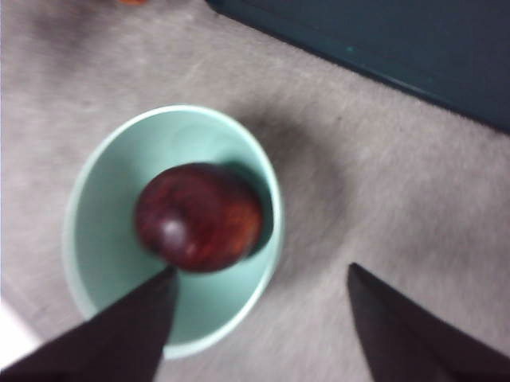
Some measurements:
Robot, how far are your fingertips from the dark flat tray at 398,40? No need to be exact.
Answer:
Approx. 16 cm.
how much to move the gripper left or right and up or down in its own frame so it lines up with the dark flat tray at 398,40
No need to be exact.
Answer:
8 cm to the right, then 8 cm up.
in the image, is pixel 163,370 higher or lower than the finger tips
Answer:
Lower.
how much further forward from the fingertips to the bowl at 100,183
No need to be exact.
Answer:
Approx. 8 cm.
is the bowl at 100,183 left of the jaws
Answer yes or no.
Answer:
Yes.
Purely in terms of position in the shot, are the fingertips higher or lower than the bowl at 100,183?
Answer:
Lower.
